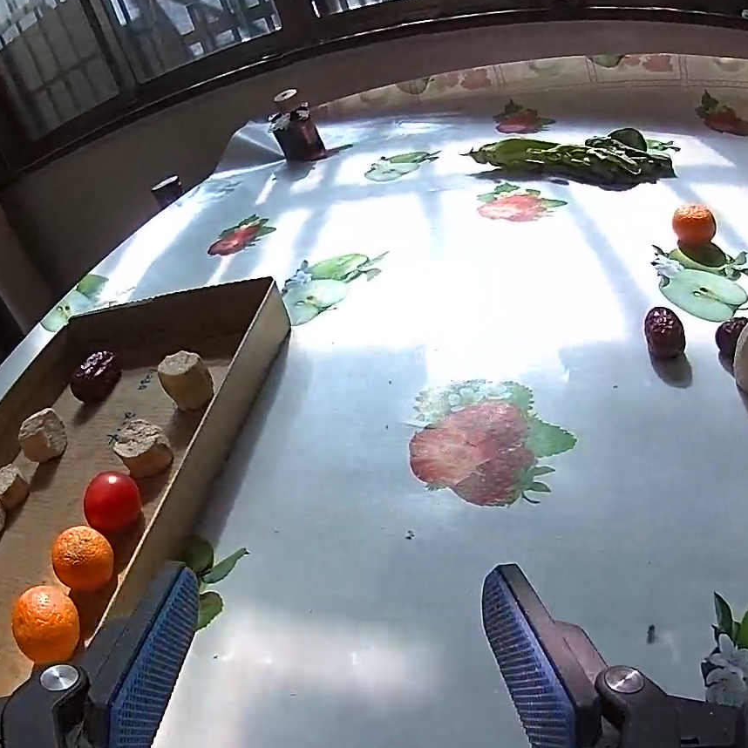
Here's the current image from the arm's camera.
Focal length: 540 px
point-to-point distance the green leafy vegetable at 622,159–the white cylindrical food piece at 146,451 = 17.0 inches
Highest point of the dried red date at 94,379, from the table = 1.1 inches
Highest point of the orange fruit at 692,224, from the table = 0.9 inches
